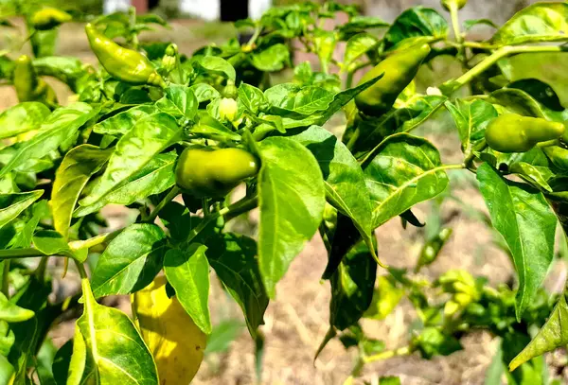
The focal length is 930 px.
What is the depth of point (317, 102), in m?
0.47
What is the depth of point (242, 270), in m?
0.53
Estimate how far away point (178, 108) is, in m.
0.47
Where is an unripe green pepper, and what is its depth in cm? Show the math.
Position in the image: (214, 170)
Endpoints: (175, 176), (257, 165)
Apparent size = sqrt((257 - 175)^2 + (176 - 165)^2) = 83 px
True size: about 3.9 cm
Depth = focal length * true size / apparent size = 930 * 3.9 / 83 = 43.7 cm
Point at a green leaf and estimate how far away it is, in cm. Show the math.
Position in the image: (286, 205)
Endpoints: (273, 296), (292, 139)
Apparent size = sqrt((292 - 273)^2 + (296 - 139)^2) = 158 px
True size: about 6.7 cm
Depth = focal length * true size / apparent size = 930 * 6.7 / 158 = 39.4 cm
